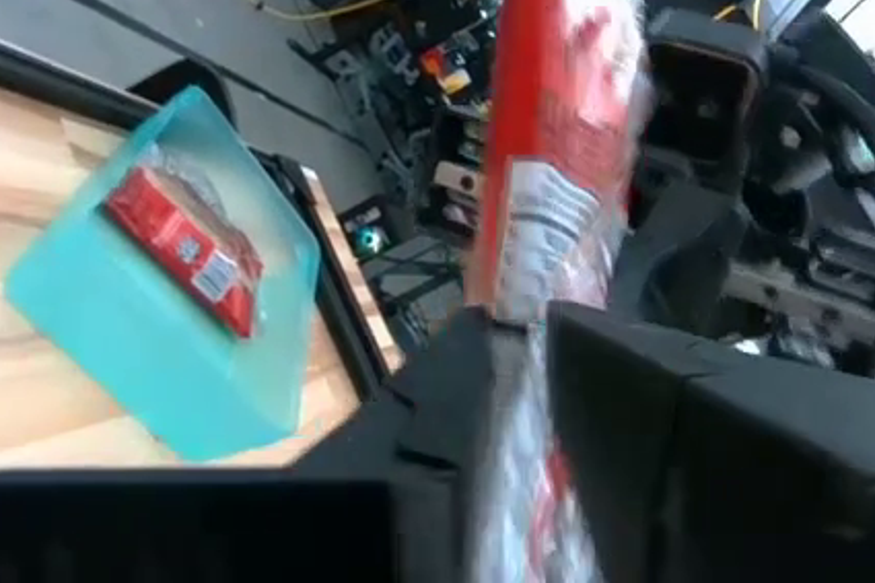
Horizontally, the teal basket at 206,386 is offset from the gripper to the left.
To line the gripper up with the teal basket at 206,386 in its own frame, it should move 0.16 meters left and 0.18 meters down.
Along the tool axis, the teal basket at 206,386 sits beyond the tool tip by 0.24 meters.
